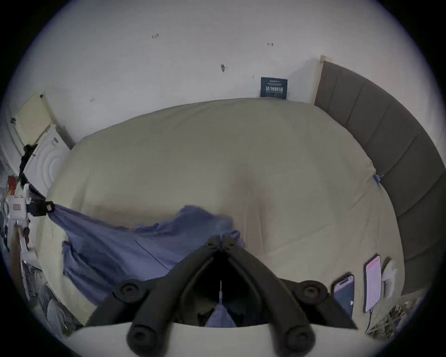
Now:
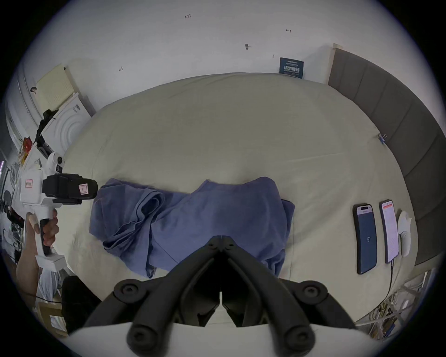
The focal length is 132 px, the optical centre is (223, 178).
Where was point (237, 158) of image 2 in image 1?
hidden
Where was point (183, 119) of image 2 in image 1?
[149, 187]
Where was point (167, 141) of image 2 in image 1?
[135, 222]
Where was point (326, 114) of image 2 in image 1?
[316, 161]
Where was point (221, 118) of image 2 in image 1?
[189, 189]
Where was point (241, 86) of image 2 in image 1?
[215, 126]
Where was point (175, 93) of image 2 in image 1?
[144, 137]
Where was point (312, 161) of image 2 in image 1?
[292, 247]
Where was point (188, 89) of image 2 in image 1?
[158, 131]
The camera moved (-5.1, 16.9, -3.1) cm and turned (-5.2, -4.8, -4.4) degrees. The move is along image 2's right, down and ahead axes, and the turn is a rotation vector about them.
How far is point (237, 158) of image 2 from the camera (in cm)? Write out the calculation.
Same point in image 1: hidden, so can't triangulate
Estimated depth ≈ 27.4 cm
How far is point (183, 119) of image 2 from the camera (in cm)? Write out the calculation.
Same point in image 1: (149, 187)
Lens distortion: too large to triangulate
Estimated depth ≈ 38.4 cm
